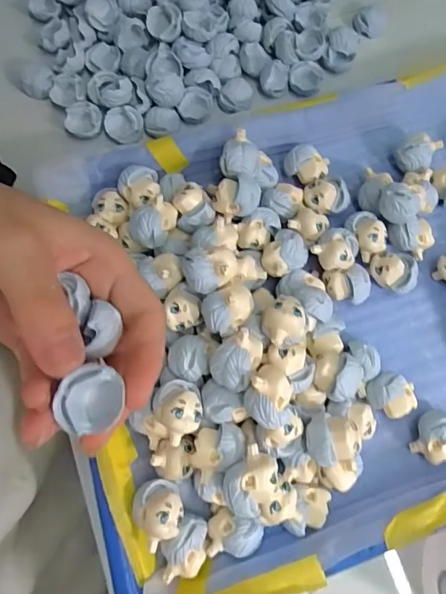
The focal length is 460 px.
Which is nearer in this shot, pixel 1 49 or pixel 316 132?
pixel 316 132

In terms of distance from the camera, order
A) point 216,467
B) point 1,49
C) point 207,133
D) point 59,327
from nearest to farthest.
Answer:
point 59,327, point 216,467, point 207,133, point 1,49

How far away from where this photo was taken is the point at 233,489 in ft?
0.732

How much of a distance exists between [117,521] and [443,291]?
222mm

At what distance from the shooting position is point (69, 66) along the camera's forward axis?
0.297m

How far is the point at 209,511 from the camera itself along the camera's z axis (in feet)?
0.868

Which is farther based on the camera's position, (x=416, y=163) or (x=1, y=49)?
(x=1, y=49)

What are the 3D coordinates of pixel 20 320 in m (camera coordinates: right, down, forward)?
(-0.072, 0.007, 0.177)

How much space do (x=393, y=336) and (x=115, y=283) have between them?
16.9cm

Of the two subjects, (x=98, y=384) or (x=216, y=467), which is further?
(x=216, y=467)

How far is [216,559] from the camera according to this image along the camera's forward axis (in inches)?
10.14

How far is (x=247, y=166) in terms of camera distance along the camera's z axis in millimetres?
259

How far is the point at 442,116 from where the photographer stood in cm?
29.6

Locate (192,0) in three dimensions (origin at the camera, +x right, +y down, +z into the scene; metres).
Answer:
(-0.020, -0.200, 0.287)

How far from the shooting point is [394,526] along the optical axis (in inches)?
9.42

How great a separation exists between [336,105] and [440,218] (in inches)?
3.95

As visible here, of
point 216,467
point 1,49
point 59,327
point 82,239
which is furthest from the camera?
point 1,49

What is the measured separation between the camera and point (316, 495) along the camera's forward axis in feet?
0.835

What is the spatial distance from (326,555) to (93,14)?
1.134ft

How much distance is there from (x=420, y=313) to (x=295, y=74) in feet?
0.596

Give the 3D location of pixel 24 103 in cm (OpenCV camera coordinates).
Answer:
(-13.5, -13.5, 31.5)

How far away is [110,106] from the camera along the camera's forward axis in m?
0.291
